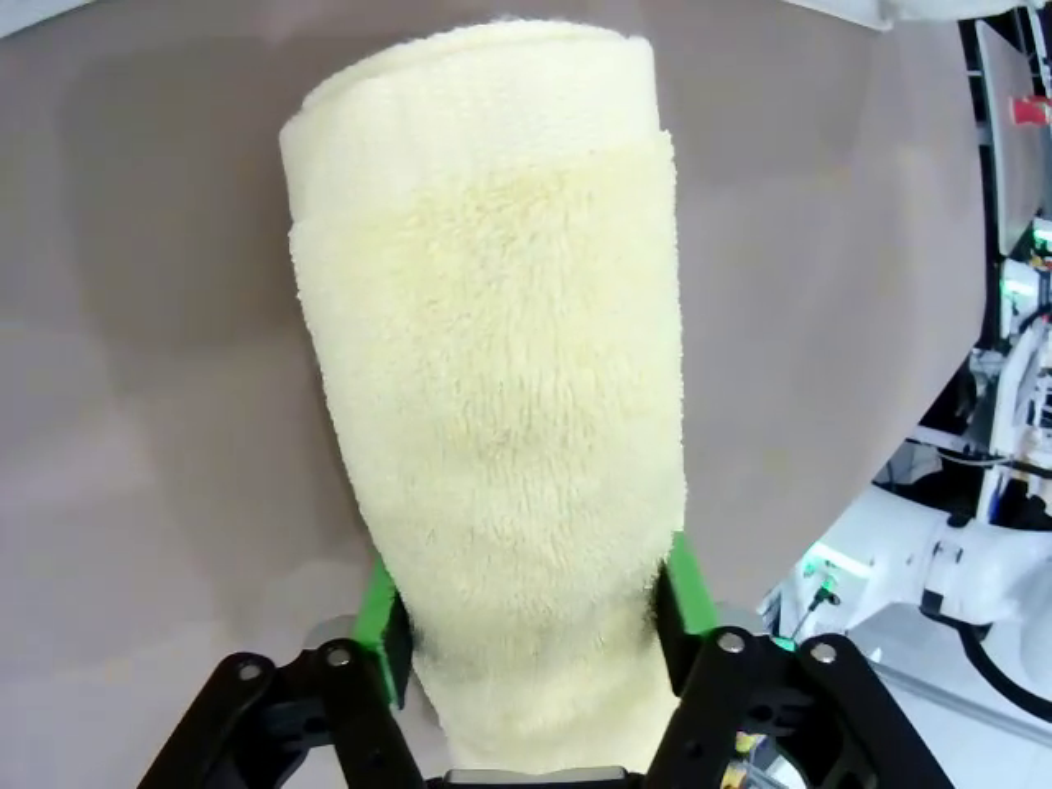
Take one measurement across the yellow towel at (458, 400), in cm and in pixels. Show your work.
Physical size ~ 7.2 cm
Endpoints: (329, 406), (678, 391)
Size in the image = sqrt((678 - 329)**2 + (406 - 391)**2) = 349 px
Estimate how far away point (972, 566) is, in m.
0.48
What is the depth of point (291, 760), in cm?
9.3
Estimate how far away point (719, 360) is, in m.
0.24
